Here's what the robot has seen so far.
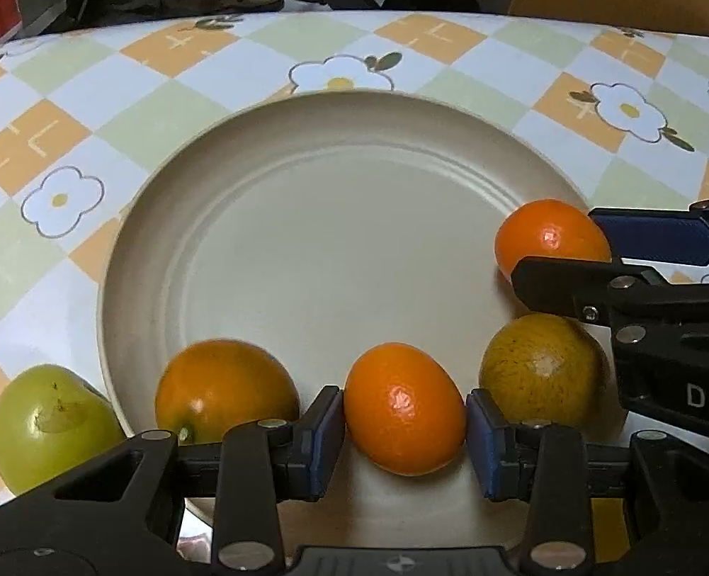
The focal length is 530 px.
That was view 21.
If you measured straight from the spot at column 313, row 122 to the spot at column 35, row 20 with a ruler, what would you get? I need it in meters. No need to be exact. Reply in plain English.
Close to 1.31 m.
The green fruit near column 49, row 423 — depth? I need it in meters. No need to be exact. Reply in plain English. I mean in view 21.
Around 0.13 m.
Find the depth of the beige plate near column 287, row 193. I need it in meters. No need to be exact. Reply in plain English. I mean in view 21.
The camera is 0.22 m from the beige plate near column 287, row 193.
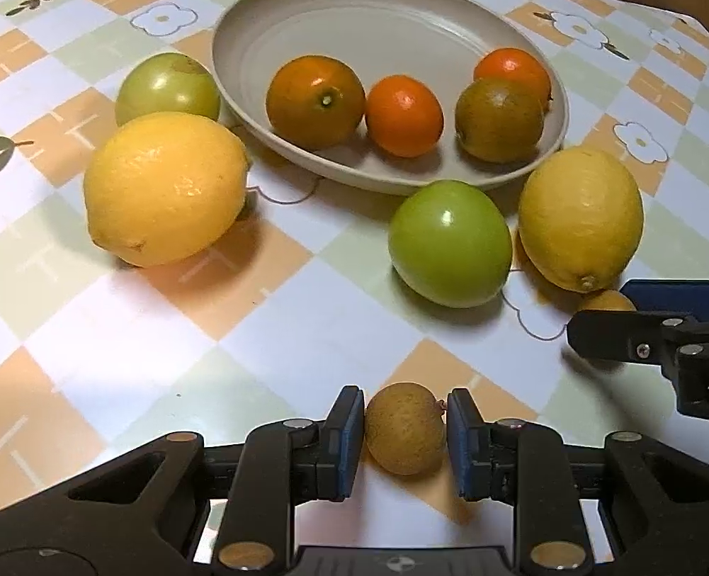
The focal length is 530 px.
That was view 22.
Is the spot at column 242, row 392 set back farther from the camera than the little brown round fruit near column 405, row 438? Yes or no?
Yes
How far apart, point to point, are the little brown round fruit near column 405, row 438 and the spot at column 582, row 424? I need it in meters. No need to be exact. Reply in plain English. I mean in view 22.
Around 0.09 m, point to point.
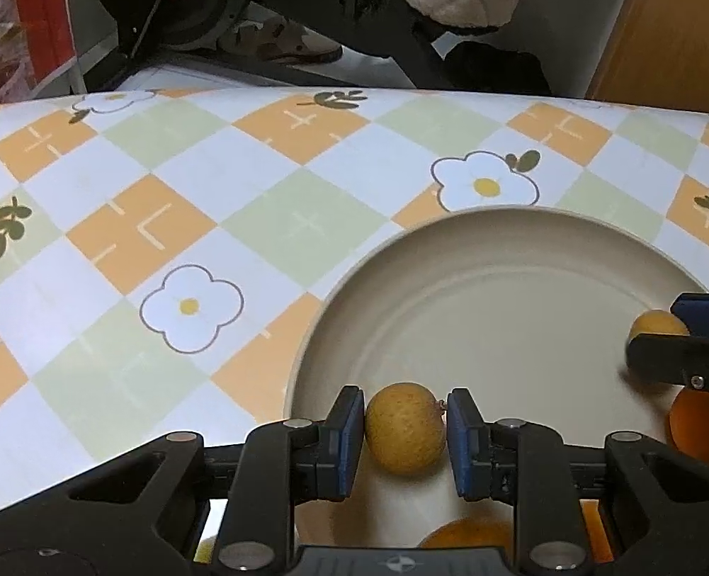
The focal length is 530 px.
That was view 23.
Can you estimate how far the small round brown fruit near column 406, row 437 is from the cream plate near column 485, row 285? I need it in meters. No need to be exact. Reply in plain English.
Just about 0.09 m.
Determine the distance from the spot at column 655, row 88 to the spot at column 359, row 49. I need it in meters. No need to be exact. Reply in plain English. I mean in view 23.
Approximately 0.61 m.
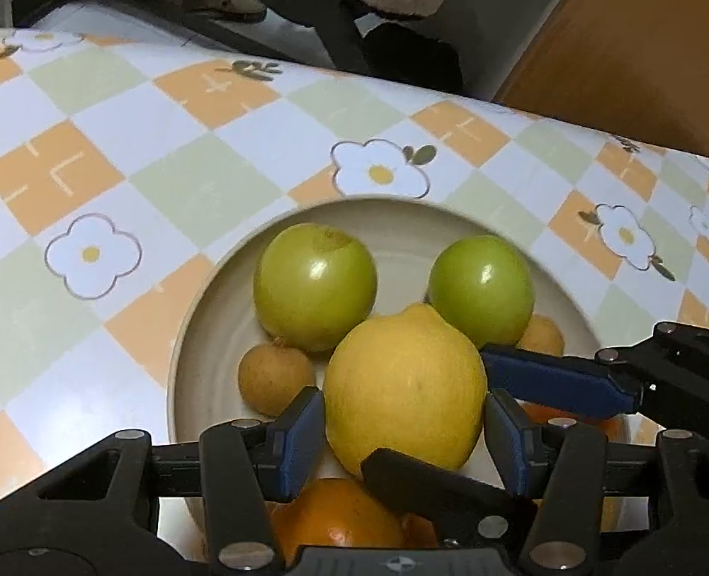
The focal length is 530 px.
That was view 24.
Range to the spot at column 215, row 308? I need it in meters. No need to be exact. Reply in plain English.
0.19 m, roughly.
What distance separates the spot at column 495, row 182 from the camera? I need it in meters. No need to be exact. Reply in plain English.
Approximately 0.32 m.
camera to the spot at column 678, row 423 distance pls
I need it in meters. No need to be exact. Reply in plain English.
0.14 m, roughly.
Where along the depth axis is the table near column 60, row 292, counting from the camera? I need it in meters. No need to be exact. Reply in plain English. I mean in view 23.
Close to 0.21 m.
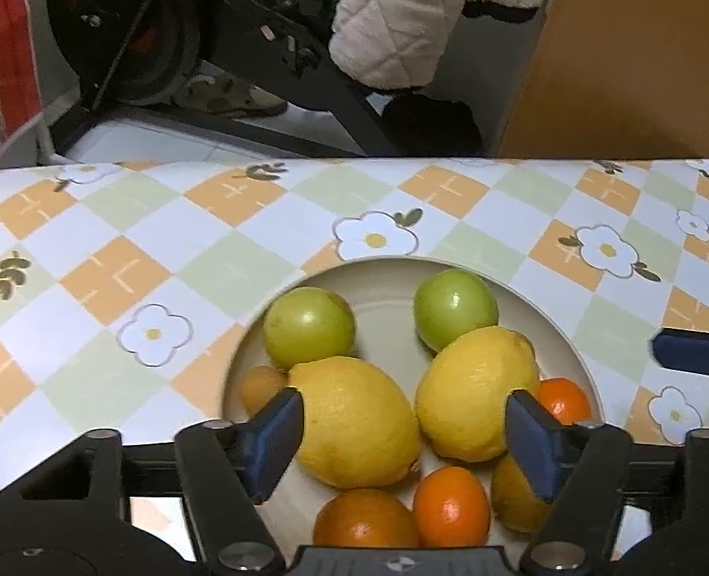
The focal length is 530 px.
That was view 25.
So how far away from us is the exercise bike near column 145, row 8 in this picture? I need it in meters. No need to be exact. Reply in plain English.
Roughly 0.93 m.
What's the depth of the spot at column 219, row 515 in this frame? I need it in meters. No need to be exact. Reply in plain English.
Roughly 0.07 m from the viewpoint.
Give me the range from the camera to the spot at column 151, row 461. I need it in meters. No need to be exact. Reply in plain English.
I'd say 0.10 m.
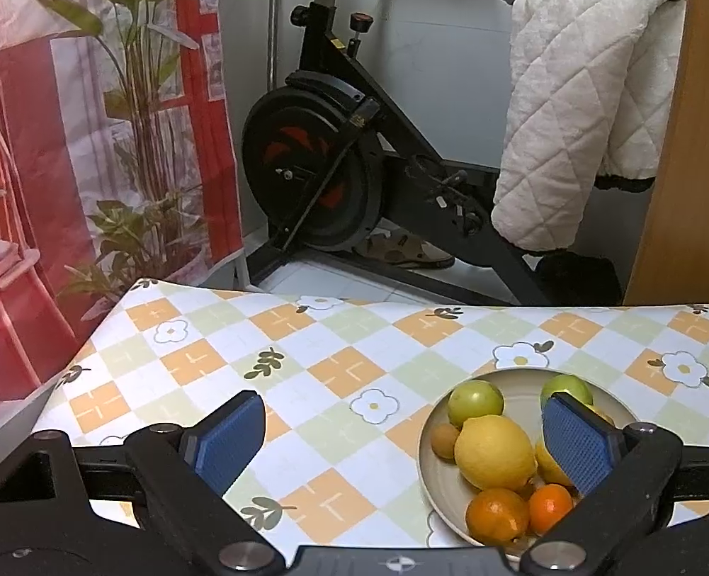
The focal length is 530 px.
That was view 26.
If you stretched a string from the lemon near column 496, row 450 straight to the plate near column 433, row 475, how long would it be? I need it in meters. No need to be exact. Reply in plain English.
About 0.06 m.
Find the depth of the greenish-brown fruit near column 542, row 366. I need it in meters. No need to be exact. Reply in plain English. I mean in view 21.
It's roughly 0.15 m from the lens.
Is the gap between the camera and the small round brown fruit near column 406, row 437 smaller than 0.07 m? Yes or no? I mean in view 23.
No
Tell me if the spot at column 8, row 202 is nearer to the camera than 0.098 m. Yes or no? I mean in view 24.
No
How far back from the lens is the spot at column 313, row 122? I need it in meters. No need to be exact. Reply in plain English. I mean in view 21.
The spot at column 313, row 122 sits about 0.23 m away.
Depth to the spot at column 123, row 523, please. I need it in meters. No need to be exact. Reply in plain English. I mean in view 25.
0.06 m or so.
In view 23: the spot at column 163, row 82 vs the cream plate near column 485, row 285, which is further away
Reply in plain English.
The spot at column 163, row 82, by depth.
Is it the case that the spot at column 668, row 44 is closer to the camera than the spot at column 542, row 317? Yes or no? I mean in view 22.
No
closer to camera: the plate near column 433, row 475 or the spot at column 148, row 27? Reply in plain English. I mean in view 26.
The plate near column 433, row 475 is the nearer one.
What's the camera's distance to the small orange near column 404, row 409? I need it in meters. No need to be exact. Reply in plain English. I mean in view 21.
0.14 m or so.
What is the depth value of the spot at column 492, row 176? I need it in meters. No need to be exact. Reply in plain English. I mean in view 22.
0.26 m.
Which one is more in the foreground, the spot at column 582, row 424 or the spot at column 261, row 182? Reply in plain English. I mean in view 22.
Closer: the spot at column 582, row 424
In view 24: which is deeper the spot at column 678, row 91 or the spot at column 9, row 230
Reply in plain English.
My answer is the spot at column 678, row 91.
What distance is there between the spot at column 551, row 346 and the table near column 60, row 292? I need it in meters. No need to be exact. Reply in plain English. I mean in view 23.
Approximately 0.22 m.
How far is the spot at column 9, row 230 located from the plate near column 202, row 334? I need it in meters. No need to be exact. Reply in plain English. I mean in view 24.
Roughly 0.11 m in a straight line.
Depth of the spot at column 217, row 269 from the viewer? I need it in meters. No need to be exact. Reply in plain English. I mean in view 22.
Its depth is about 0.21 m.
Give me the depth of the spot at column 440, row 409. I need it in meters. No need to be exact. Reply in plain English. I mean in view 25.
Somewhere near 0.23 m.
